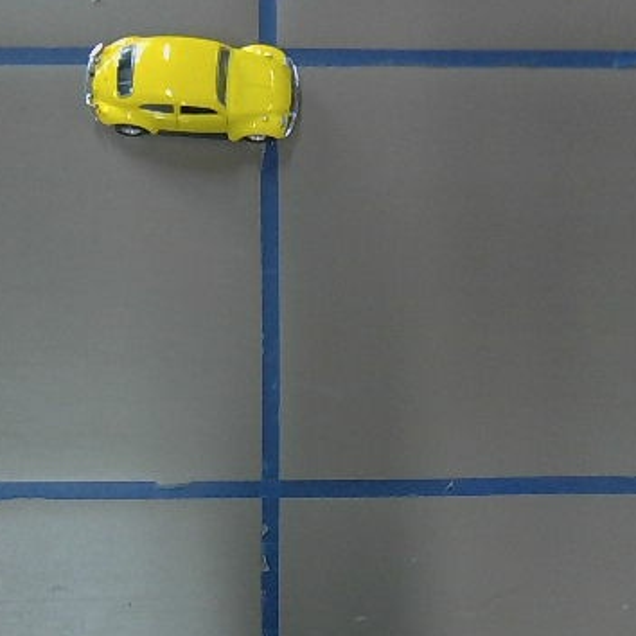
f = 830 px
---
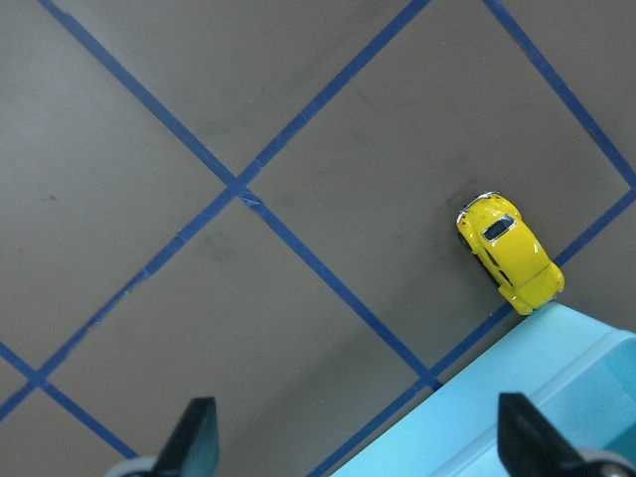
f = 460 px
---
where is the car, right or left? Right
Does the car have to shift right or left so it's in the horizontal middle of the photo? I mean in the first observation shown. Right
